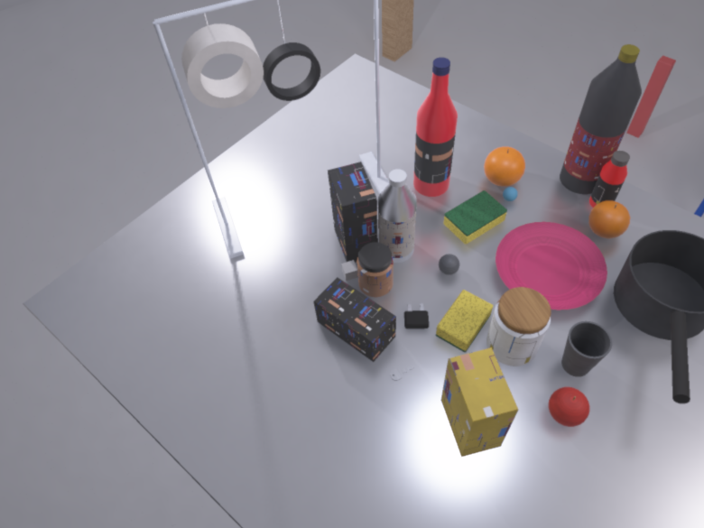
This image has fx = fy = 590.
<question>Please report the distance between the lens and the spot at (485, 318). Answer in cm. Reply in plain English.</question>
<answer>It's roughly 101.8 cm from the lens.</answer>
<question>Distance of the sponge at (464, 320) relative to the plate at (552, 264)? Answer in cm. Reply in plain English.</question>
<answer>Roughly 23.1 cm in a straight line.</answer>
<question>From the box at (353, 208), how far is the spot at (221, 198)? Answer in cm. Reply in plain English.</question>
<answer>36.4 cm or so.</answer>
